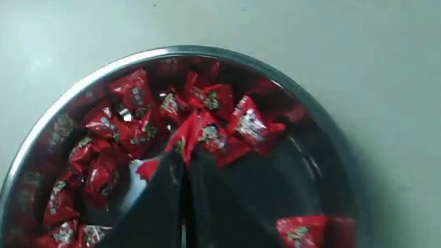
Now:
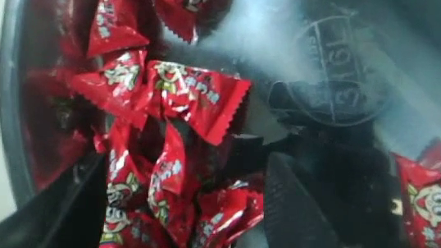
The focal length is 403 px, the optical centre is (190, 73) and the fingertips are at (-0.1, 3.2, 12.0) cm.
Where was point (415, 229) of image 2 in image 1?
out of view
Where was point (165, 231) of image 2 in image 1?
out of view
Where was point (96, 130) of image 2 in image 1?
out of view
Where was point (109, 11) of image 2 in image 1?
[57, 199]
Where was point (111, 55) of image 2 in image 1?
[57, 224]
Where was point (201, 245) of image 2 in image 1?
out of view
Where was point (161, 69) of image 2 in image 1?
[86, 230]
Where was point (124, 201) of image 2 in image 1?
out of view
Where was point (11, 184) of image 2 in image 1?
out of view
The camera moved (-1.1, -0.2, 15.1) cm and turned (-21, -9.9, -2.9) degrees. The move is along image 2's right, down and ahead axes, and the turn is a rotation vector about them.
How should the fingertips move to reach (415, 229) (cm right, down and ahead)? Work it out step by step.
Same point in image 1: out of view, so can't triangulate
Depth ≈ 12.1 cm
Right of the camera = (x - centre x) * depth / focal length = (415 - 190) * 12.1 / 403 = 6.8 cm
Down from the camera = (y - centre y) * depth / focal length = (229 - 73) * 12.1 / 403 = 4.7 cm
Offset = (right, down, depth) - fingertips = (6.8, 4.7, 12.1) - (-0.1, 3.2, 12.0) = (6.9, 1.5, 0.1) cm
Is that point where the fingertips would close? no
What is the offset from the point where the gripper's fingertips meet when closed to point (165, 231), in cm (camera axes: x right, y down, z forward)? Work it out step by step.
Same point in image 1: out of view, so can't triangulate
Depth ≈ 14.3 cm
Right of the camera = (x - centre x) * depth / focal length = (165 - 190) * 14.3 / 403 = -0.9 cm
Down from the camera = (y - centre y) * depth / focal length = (231 - 73) * 14.3 / 403 = 5.6 cm
Offset = (right, down, depth) - fingertips = (-0.9, 5.6, 14.3) - (-0.1, 3.2, 12.0) = (-0.8, 2.4, 2.3) cm
Is that point where the fingertips would close? no
